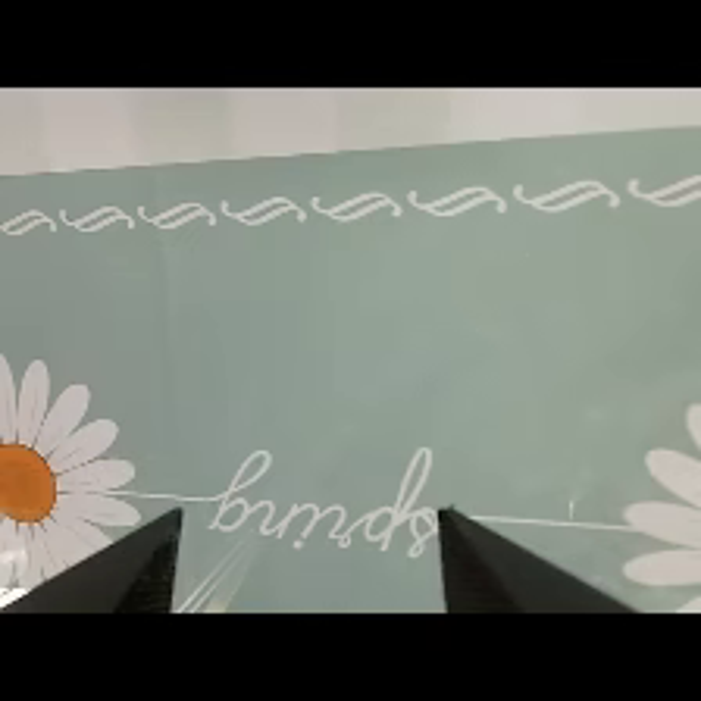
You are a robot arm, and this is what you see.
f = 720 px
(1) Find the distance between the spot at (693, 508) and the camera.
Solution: 252 millimetres.
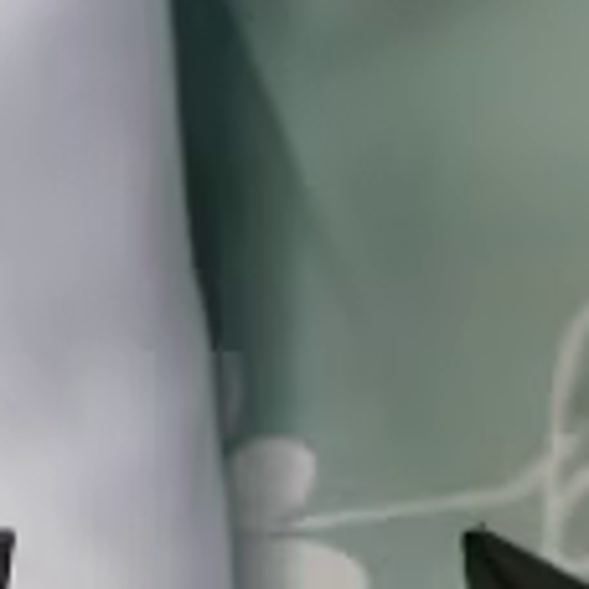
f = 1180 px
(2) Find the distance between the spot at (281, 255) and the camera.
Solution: 190 millimetres.
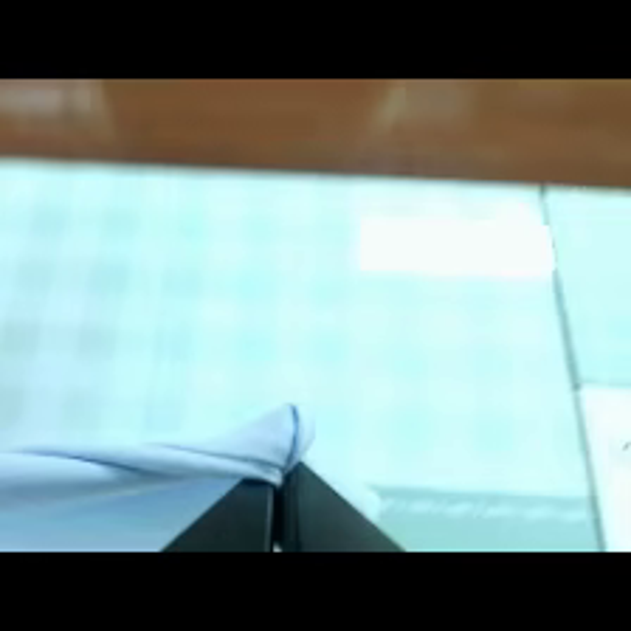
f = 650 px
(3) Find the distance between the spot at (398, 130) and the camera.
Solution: 801 millimetres.
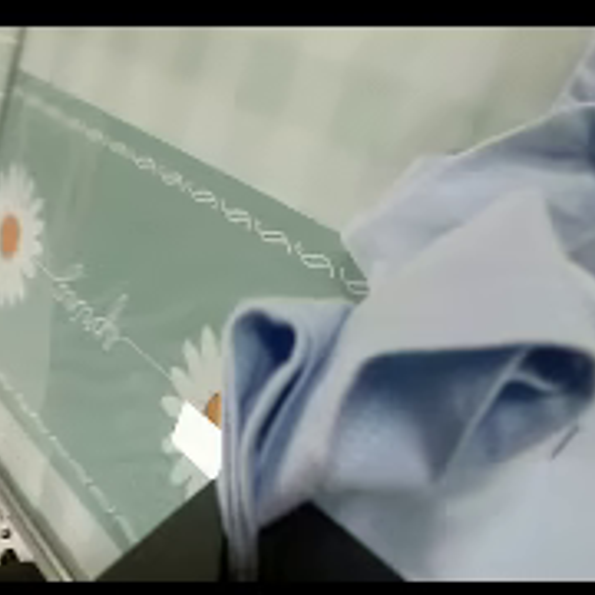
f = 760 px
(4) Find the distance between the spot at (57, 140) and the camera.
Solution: 615 millimetres.
